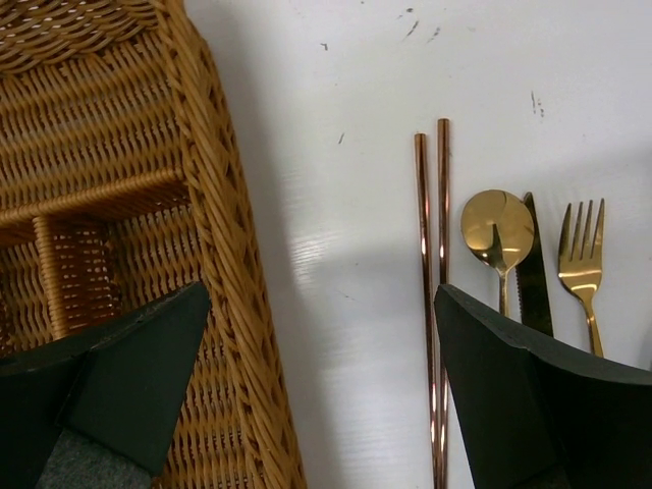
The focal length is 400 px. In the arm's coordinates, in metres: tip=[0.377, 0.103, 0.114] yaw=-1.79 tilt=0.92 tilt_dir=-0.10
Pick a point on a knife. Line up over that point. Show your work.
Knife: pixel (531, 272)
Going straight down, the gripper lands at: (351, 278)
Gap right in the picture ≈ 0.106 m
Gap up in the picture ≈ 0.004 m
Picture right, in the arm's axes = (cos(yaw), sin(yaw)) = (cos(-1.79), sin(-1.79)) = (-0.217, -0.976)
Picture up, in the arm's axes = (-sin(yaw), cos(yaw)) = (0.976, -0.217)
Move = gap right × picture right + gap up × picture up = 0.106 × (-0.217, -0.976) + 0.004 × (0.976, -0.217) = (-0.019, -0.104) m
Target = tip + move = (0.377, 0.103) + (-0.019, -0.104) = (0.358, -0.001) m
Length of the move = √((-0.019)² + (-0.104)²) = 0.106 m
Already lined up (within 0.02 m)? 0.106 ≥ 0.02, so no
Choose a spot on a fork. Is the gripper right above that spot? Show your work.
Fork: pixel (581, 257)
Going straight down, the gripper lands at: (351, 278)
Gap right in the picture ≈ 0.132 m
Gap up in the picture ≈ 0.013 m
Picture right, in the arm's axes = (cos(yaw), sin(yaw)) = (cos(-1.79), sin(-1.79)) = (-0.217, -0.976)
Picture up, in the arm's axes = (-sin(yaw), cos(yaw)) = (0.976, -0.217)
Move = gap right × picture right + gap up × picture up = 0.132 × (-0.217, -0.976) + 0.013 × (0.976, -0.217) = (-0.016, -0.132) m
Target = tip + move = (0.377, 0.103) + (-0.016, -0.132) = (0.361, -0.029) m
Length of the move = √((-0.016)² + (-0.132)²) = 0.133 m
Lined up (within 0.02 m)? 0.133 ≥ 0.02, so no
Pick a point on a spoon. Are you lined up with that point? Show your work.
Spoon: pixel (496, 221)
Going straight down, the gripper lands at: (351, 278)
Gap right in the picture ≈ 0.085 m
Gap up in the picture ≈ 0.034 m
Picture right, in the arm's axes = (cos(yaw), sin(yaw)) = (cos(-1.79), sin(-1.79)) = (-0.217, -0.976)
Picture up, in the arm's axes = (-sin(yaw), cos(yaw)) = (0.976, -0.217)
Move = gap right × picture right + gap up × picture up = 0.085 × (-0.217, -0.976) + 0.034 × (0.976, -0.217) = (0.015, -0.090) m
Target = tip + move = (0.377, 0.103) + (0.015, -0.090) = (0.392, 0.013) m
Length of the move = √(0.015² + (-0.090)²) = 0.091 m
Lined up (within 0.02 m)? 0.091 ≥ 0.02, so no
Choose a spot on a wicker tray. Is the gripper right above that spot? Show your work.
Wicker tray: pixel (77, 89)
Going straight down, the gripper lands at: (351, 278)
Gap right in the picture ≈ -0.180 m
Gap up in the picture ≈ 0.124 m
Picture right, in the arm's axes = (cos(yaw), sin(yaw)) = (cos(-1.79), sin(-1.79)) = (-0.217, -0.976)
Picture up, in the arm's axes = (-sin(yaw), cos(yaw)) = (0.976, -0.217)
Move = gap right × picture right + gap up × picture up = -0.180 × (-0.217, -0.976) + 0.124 × (0.976, -0.217) = (0.160, 0.149) m
Target = tip + move = (0.377, 0.103) + (0.160, 0.149) = (0.537, 0.252) m
Length of the move = √(0.160² + 0.149²) = 0.219 m
Lined up (within 0.02 m)? 0.219 ≥ 0.02, so no
